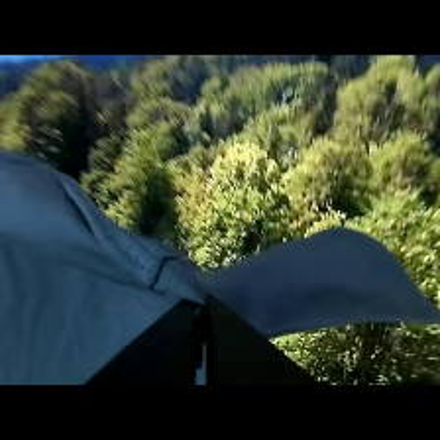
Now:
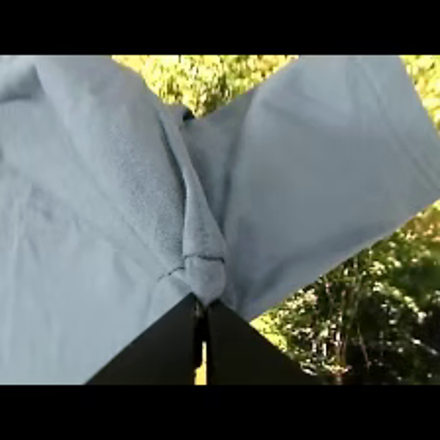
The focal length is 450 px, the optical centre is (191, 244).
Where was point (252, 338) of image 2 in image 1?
on the gripper
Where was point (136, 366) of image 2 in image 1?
on the gripper
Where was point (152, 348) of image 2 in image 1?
on the gripper
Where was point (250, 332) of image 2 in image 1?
on the gripper
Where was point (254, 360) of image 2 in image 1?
on the gripper
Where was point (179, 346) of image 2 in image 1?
on the gripper
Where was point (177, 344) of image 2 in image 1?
on the gripper
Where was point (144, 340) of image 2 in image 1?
on the gripper
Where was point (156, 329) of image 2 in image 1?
on the gripper
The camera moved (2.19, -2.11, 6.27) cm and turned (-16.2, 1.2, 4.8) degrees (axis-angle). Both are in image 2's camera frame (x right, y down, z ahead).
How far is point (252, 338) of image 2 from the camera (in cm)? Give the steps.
Same point in image 1: it moves with the camera, so can't triangulate
Depth ~ 12.3 cm
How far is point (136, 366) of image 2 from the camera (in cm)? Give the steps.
Same point in image 1: it moves with the camera, so can't triangulate
Depth ~ 10.5 cm
